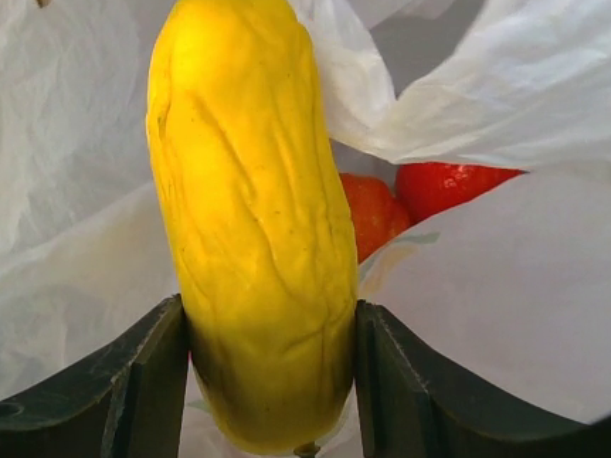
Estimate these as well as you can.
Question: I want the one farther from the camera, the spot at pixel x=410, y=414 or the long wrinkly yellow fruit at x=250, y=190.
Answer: the long wrinkly yellow fruit at x=250, y=190

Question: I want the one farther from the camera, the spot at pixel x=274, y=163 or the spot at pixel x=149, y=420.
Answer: the spot at pixel x=274, y=163

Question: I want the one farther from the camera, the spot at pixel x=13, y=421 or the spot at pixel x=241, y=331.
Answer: the spot at pixel x=241, y=331

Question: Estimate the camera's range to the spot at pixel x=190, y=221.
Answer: 13.5cm

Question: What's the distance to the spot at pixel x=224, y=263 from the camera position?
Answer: 13.3cm

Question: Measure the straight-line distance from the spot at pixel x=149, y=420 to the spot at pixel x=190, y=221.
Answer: 5.4cm

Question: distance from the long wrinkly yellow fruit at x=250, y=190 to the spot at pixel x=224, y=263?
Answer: 1.9cm

